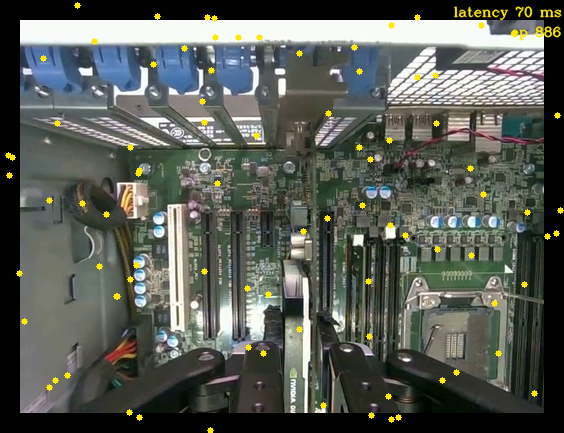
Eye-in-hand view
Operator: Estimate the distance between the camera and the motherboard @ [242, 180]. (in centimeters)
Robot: 23.2 cm
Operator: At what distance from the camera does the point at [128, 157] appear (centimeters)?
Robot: 22.7 cm
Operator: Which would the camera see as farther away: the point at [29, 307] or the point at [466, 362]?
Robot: the point at [466, 362]
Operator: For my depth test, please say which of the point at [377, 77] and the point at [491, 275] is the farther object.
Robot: the point at [491, 275]
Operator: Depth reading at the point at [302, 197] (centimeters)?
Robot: 23.3 cm
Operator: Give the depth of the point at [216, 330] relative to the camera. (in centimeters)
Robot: 23.4 cm
